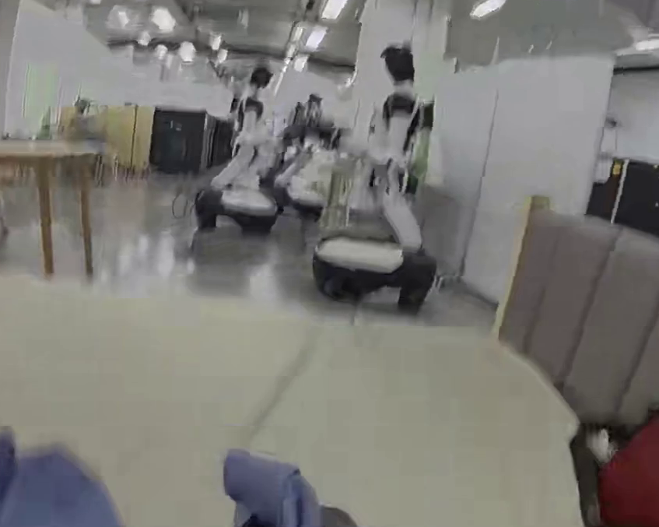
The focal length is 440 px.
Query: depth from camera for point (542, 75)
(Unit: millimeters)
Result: Around 2553 mm.
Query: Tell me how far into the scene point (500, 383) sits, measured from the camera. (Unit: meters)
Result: Approximately 0.79 m.
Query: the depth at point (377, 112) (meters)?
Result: Roughly 2.43 m.
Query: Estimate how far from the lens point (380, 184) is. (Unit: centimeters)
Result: Approximately 248 cm.
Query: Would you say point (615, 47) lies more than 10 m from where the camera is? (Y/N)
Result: N
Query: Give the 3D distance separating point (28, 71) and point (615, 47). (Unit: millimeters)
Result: Around 10249 mm.
